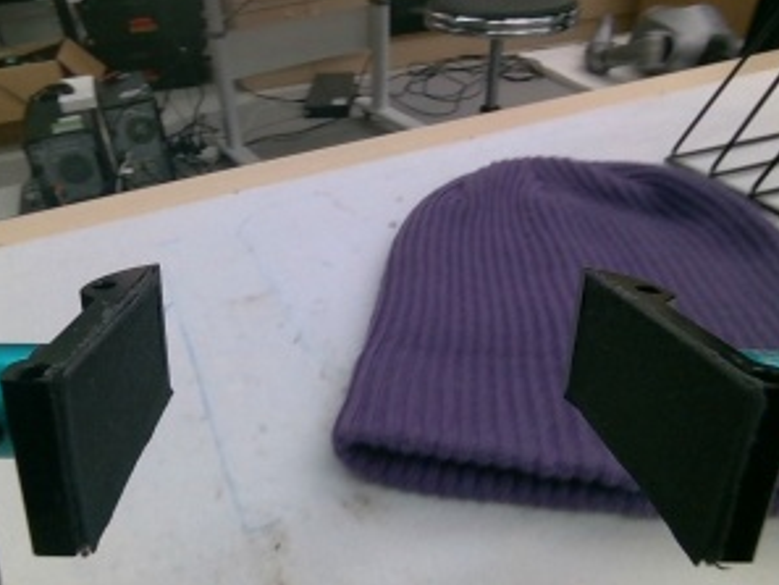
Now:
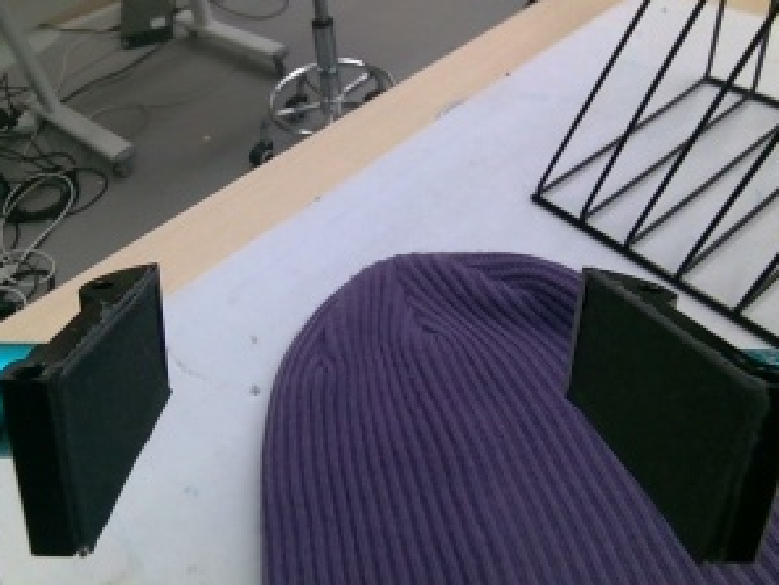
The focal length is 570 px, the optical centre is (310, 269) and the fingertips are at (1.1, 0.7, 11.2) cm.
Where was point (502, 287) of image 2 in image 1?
[627, 182]
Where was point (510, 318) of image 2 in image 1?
[629, 206]
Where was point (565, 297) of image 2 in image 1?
[683, 193]
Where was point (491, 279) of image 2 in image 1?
[618, 176]
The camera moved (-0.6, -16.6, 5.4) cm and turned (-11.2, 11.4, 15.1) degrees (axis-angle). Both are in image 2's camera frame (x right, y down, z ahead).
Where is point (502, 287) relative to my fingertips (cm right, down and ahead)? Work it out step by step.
In image 1: (627, 182)
Lens distortion: small
Without the rotation = (627, 182) rotated by (11.2, -11.4, -15.1) degrees = (461, 11)
Parallax in y = 11 - 287 = -276 px
Pixels from centre = 11 - 269 = -258 px
Depth = (focal length · move down - pixels from centre · move ahead) / parallax = (570 · (-16.6) - (-258) · 5.4) / (-276) = (-9462 - (-1393.2)) / (-276) = -8068.8 / (-276) = 29.2 cm
Right of the camera = (x - centre x) · depth / focal length = (502 - 310) · 29.2 / 570 = 9.8 cm
Down from the camera = (y - centre y) · depth / focal length = (287 - 269) · 29.2 / 570 = 0.9 cm
Offset = (right, down, depth) - fingertips = (9.8, 0.9, 29.2) - (1.1, 0.7, 11.2) = (8.7, 0.2, 18.0) cm
Would the fingertips close on that exact spot? no
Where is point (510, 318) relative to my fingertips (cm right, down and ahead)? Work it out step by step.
In image 1: (629, 206)
Lens distortion: small
Without the rotation = (629, 206) rotated by (11.2, -11.4, -15.1) degrees = (467, 35)
Parallax in y = 35 - 318 = -283 px
Pixels from centre = 35 - 269 = -234 px
Depth = (focal length · move down - pixels from centre · move ahead) / parallax = (570 · (-16.6) - (-234) · 5.4) / (-283) = (-9462 - (-1263.6)) / (-283) = -8198.4 / (-283) = 29.0 cm
Right of the camera = (x - centre x) · depth / focal length = (510 - 310) · 29.0 / 570 = 10.2 cm
Down from the camera = (y - centre y) · depth / focal length = (318 - 269) · 29.0 / 570 = 2.5 cm
Offset = (right, down, depth) - fingertips = (10.2, 2.5, 29.0) - (1.1, 0.7, 11.2) = (9.1, 1.8, 17.8) cm
Would the fingertips close on that exact spot? no
